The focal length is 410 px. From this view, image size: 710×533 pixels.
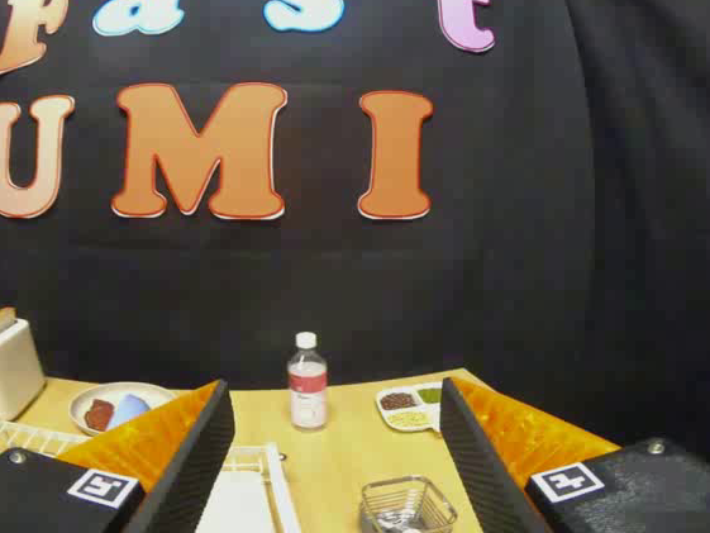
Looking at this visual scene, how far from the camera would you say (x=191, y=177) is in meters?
0.73

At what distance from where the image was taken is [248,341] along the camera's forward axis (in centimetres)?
81.3

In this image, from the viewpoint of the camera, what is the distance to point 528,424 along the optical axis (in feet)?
0.36

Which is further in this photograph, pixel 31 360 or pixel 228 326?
pixel 228 326

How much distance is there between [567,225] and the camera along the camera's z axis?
84.7 centimetres

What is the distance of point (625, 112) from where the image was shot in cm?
71.8

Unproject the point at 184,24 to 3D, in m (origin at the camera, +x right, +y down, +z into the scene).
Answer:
(-0.351, -0.559, 0.659)

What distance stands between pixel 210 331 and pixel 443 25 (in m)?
0.91

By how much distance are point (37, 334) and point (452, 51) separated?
1.19 metres

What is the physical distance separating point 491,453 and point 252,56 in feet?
2.76

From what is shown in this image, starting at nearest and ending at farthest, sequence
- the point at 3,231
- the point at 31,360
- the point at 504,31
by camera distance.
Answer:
1. the point at 31,360
2. the point at 3,231
3. the point at 504,31

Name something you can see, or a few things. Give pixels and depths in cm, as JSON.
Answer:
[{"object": "dish rack", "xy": [284, 503], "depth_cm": 30.1}, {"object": "basket", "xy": [408, 518], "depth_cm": 36.2}, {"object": "table", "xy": [334, 477], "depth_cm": 48.2}, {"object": "plate", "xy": [104, 391], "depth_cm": 61.4}]

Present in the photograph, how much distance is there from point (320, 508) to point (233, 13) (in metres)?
0.98

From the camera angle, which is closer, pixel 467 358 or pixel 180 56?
pixel 180 56

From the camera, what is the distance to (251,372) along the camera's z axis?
82.5 cm

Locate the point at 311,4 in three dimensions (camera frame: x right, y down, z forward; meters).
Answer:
(-0.085, -0.625, 0.701)

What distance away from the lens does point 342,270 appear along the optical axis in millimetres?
823

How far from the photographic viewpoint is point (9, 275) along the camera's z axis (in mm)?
684
